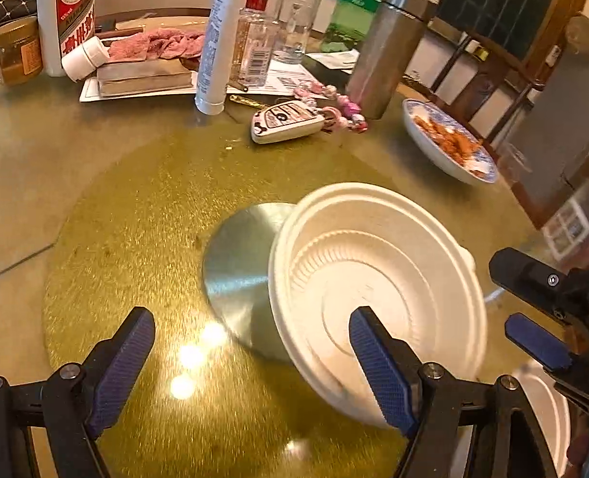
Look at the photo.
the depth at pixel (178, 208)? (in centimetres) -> 20.3 centimetres
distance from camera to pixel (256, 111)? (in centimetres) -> 29.7 centimetres
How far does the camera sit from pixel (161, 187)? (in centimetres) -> 20.7 centimetres
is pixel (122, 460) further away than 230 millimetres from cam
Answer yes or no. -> No
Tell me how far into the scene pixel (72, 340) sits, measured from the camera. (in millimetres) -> 129 millimetres
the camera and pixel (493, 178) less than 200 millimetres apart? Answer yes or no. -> No
